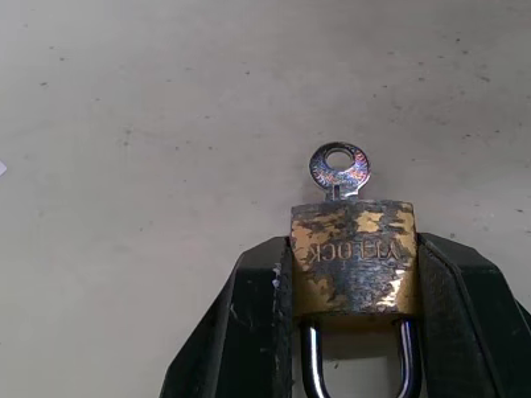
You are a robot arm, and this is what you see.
If the items were listed from top to bottom as they appear in the image, would the brass padlock at column 354, row 259 come before the key at column 338, row 171?
=> No.
To slide the brass padlock at column 354, row 259 toward the centre of the photo, which side of it should I push, right or left?
=> Right.
